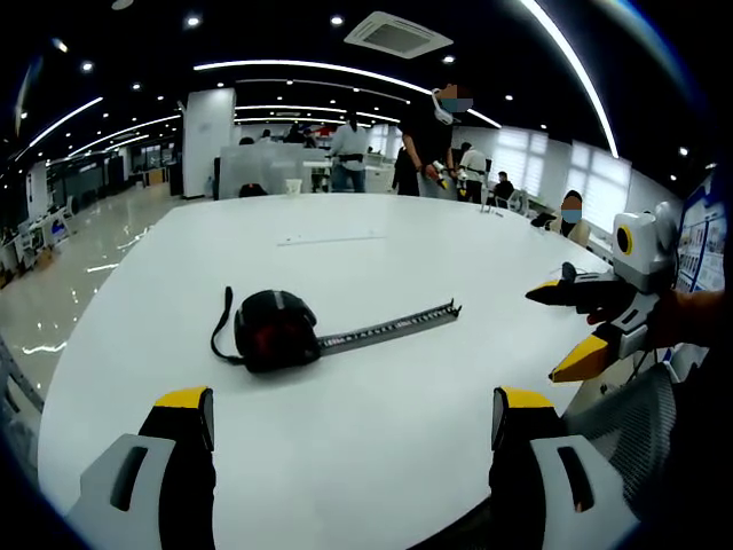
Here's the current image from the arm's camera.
Input: depth from camera for the spot at (x=505, y=309)
Output: ~0.415 metres.
Input: Let me know the depth of the spot at (x=457, y=462).
Output: ~0.173 metres.
Input: Work out how far the spot at (x=502, y=324) is from the camera's viewpoint.
Output: ~0.373 metres.
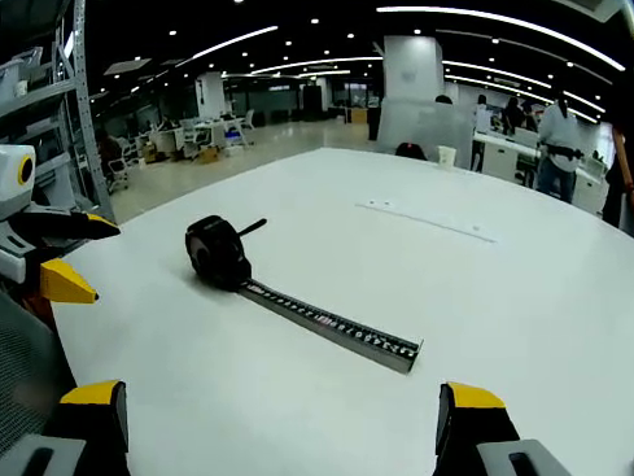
Input: depth from camera for the spot at (x=419, y=363)
Output: ~0.233 metres.
Input: Let me know the depth of the spot at (x=162, y=140).
Output: ~4.488 metres.
Input: Work out how far the spot at (x=397, y=130) is from the camera's viewpoint.
Output: ~1.168 metres.
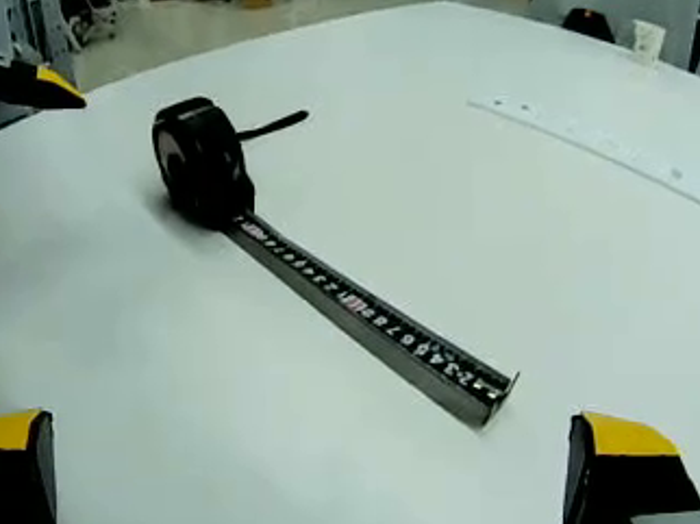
Input: depth from camera for the spot at (x=570, y=344)
Output: ~0.255 metres.
Input: Let me know the depth of the spot at (x=331, y=183).
Output: ~0.380 metres.
Input: Work out how far the spot at (x=518, y=372) is from the camera's viewpoint.
Output: ~0.219 metres.
